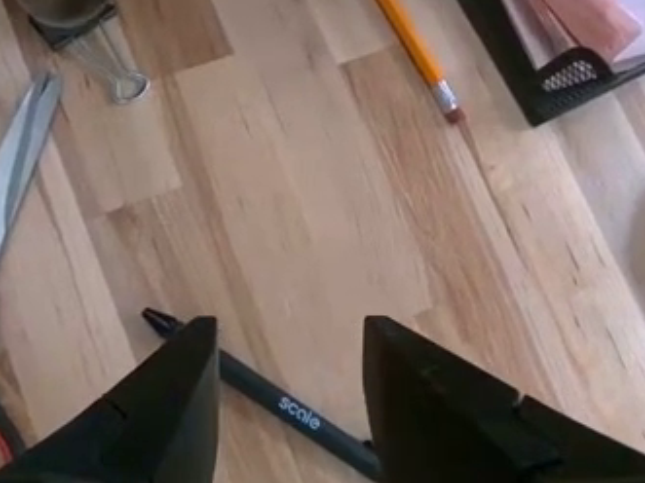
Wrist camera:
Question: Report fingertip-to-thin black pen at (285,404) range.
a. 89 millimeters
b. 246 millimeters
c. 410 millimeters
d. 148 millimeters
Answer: d

